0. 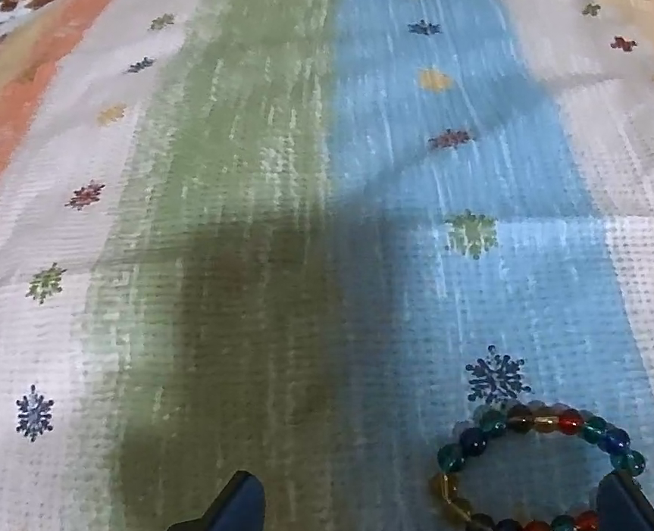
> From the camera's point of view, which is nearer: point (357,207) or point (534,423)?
point (534,423)
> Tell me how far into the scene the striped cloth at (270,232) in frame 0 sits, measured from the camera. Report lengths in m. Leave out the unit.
0.192
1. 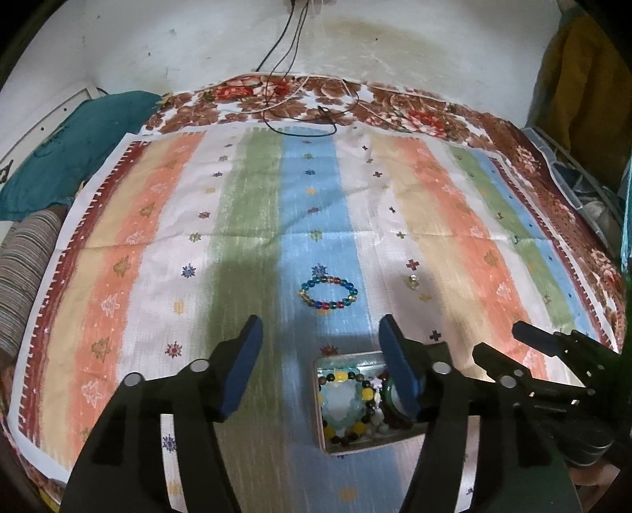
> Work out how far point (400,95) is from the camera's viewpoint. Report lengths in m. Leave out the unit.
0.722
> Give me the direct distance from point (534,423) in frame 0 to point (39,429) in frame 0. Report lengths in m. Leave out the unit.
0.190
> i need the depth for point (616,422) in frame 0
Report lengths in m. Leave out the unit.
0.131
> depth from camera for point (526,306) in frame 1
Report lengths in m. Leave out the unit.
0.323
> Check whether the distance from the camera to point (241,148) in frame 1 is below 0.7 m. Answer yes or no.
yes
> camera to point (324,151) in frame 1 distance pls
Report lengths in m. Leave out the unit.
0.516
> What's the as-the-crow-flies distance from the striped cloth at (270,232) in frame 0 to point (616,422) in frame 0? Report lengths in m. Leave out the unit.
0.152
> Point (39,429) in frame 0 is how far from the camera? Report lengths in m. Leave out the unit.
0.155
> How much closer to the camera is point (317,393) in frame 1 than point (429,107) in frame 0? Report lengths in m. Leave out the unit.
0.039
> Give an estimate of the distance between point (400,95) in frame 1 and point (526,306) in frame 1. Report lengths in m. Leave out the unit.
0.813
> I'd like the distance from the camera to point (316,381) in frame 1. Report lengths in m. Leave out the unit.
0.192
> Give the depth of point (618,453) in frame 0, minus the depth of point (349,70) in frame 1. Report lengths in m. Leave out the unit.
-0.574
